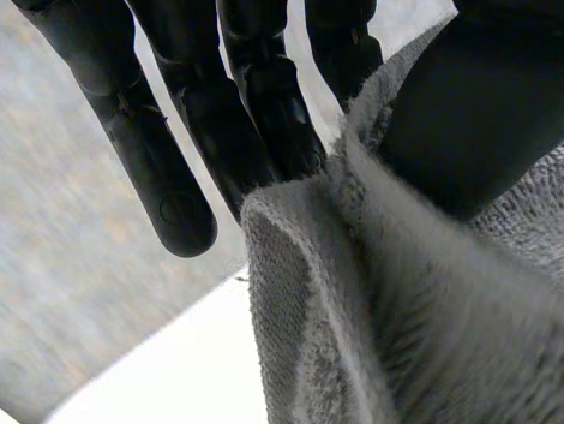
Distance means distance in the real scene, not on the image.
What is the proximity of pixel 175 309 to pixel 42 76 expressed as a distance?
1.106ft

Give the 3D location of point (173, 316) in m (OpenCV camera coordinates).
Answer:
(-0.155, 0.151, 0.683)

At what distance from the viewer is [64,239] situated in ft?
2.02

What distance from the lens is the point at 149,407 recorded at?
0.54 m

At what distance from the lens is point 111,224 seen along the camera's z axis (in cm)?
63.0

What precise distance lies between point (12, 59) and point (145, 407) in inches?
16.54

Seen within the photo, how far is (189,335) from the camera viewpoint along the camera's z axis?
2.065ft

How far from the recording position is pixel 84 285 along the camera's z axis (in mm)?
635

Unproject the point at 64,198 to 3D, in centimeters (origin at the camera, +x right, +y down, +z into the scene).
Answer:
(-26.8, -1.5, 60.6)

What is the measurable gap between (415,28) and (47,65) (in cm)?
50.3

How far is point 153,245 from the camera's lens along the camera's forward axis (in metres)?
0.65

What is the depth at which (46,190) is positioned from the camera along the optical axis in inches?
23.53

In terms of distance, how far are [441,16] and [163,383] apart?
65.8 centimetres

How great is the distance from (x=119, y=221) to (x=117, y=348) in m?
0.18

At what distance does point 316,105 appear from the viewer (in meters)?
0.69

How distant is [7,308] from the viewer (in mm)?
611

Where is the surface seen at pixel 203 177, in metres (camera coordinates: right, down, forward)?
(-0.105, -0.046, 0.654)

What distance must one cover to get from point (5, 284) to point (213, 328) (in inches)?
10.20
